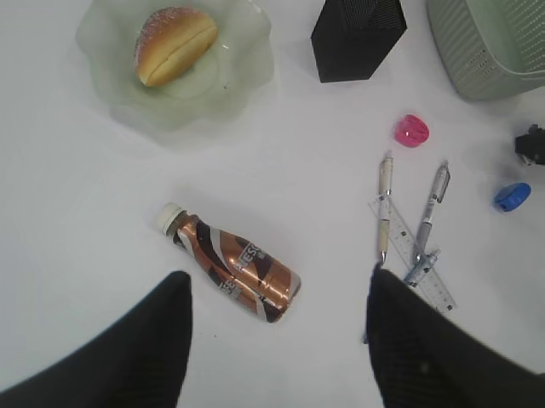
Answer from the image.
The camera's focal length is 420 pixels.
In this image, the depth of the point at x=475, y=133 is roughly 57.9 cm.
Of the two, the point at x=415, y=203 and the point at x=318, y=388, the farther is the point at x=415, y=203.
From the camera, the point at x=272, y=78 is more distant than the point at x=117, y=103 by 8.9 cm.
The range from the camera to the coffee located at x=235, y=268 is 41.7 cm.
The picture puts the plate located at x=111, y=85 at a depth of 46.7 cm.
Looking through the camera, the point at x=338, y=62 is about 51.7 cm away.
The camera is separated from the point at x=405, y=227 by 51.7 cm.
